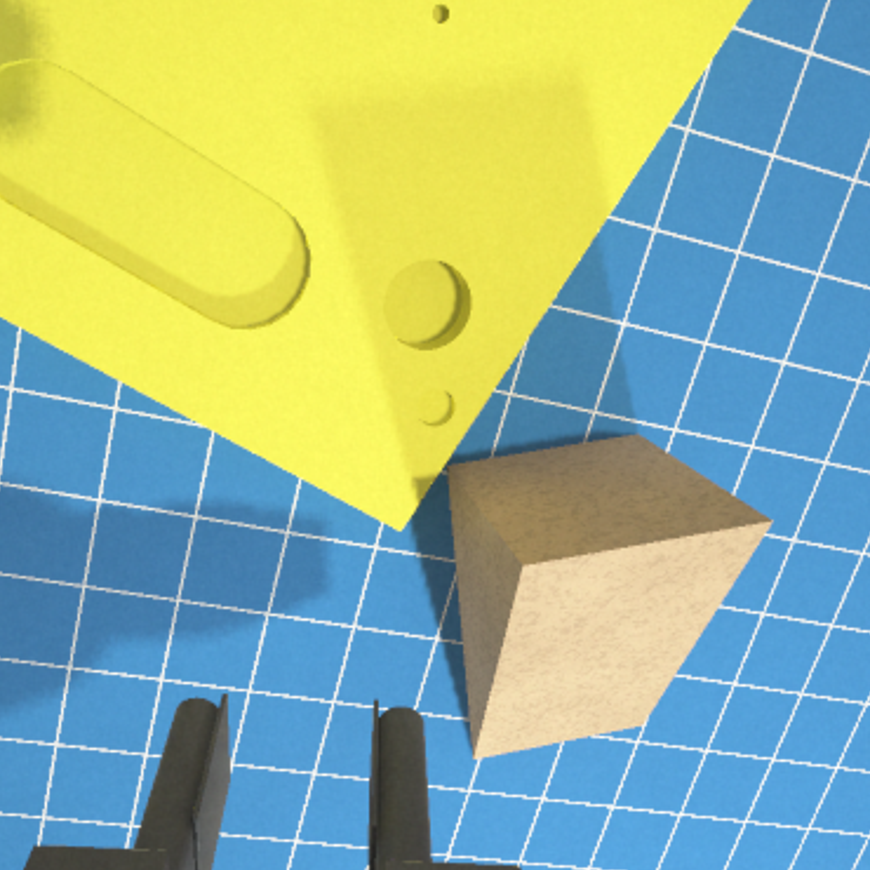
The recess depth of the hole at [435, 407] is 3 mm.
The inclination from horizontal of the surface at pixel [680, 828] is 0°.
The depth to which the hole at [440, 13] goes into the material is 4 mm.
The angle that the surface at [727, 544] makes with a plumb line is 56°.
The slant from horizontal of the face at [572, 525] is 90°.
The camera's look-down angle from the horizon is 68°.
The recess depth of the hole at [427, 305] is 9 mm.
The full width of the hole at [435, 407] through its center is 10 mm.
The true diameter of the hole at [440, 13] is 4 mm.
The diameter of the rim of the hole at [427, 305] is 23 mm.
